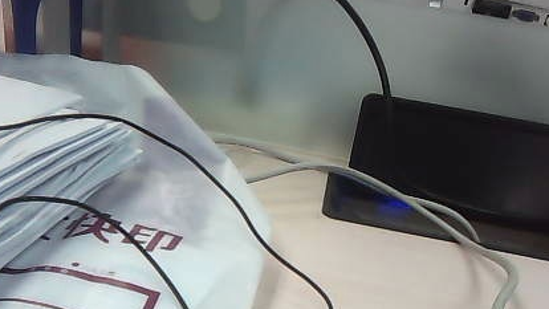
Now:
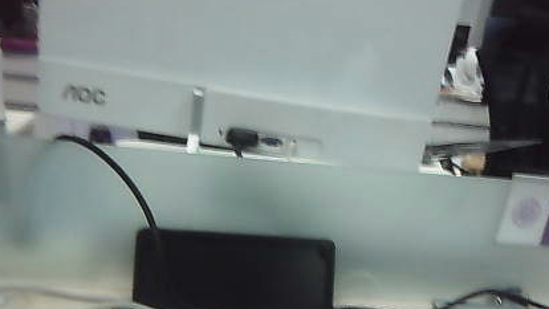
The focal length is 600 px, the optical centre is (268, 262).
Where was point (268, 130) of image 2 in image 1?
[524, 1]
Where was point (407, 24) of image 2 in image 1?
out of view
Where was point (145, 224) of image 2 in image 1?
[376, 88]
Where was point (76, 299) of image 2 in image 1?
[292, 161]
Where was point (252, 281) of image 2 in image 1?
[484, 167]
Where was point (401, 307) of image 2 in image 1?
out of view
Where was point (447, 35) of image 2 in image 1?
out of view
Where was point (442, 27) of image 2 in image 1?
out of view
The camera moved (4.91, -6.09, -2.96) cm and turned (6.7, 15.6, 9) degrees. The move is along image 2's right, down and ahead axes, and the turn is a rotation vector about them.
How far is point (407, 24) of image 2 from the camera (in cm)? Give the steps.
Match in image 1: out of view, so can't triangulate
Depth by eye ≈ 75.4 cm
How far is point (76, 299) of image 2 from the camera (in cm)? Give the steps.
Match in image 1: (292, 161)
Lens distortion: small
Without the rotation = (292, 161) rotated by (-6.7, -15.6, -9) degrees = (116, 241)
Shift in y = 241 − 299 = -58 px
Pixels from centre = 241 − 262 = -21 px
Depth = (focal length × move down − pixels from centre × move ahead) ÷ shift = (600 × (-6.09) − (-21) × (-2.96)) ÷ (-58) = (-3654 − 62.16) ÷ (-58) = -3716.16 ÷ (-58) = 64.1 cm
